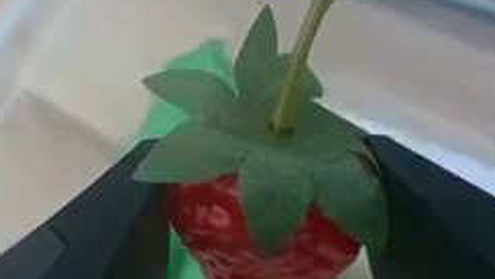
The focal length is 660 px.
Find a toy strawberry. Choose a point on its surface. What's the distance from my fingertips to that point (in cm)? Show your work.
Where the fingertips would meet: pixel (267, 162), depth ≈ 10.9 cm
Toy strawberry: pixel (265, 168), depth ≈ 9.1 cm
Ahead = object depth - fingertip depth = 9.1 - 10.9 = -1.8 cm
Right of the fingertips ≈ -0.2 cm
Down from the fingertips ≈ -0.2 cm
Total distance = √(ahead² + right² + down²) = √((-1.8)² + (-0.2)² + (-0.2)²) = 1.8 cm
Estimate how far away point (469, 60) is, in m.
0.208
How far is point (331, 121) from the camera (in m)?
0.102
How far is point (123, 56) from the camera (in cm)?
26.0
